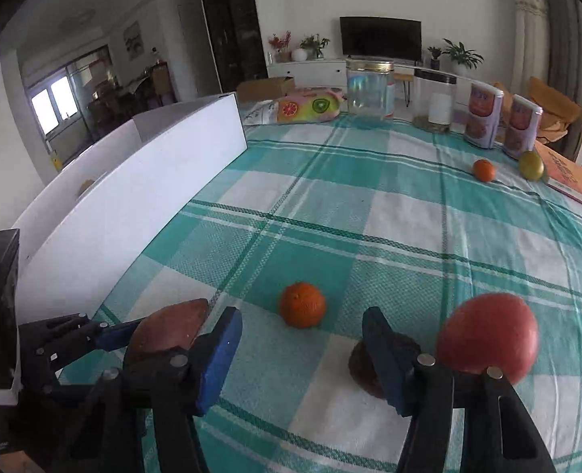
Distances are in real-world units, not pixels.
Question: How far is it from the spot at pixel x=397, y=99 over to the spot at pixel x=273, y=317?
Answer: 265.4 centimetres

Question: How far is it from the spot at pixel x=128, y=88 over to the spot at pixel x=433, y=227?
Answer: 449.3 centimetres

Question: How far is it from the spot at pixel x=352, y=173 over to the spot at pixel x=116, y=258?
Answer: 29.7 centimetres

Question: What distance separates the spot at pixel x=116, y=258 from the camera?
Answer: 22.0 centimetres

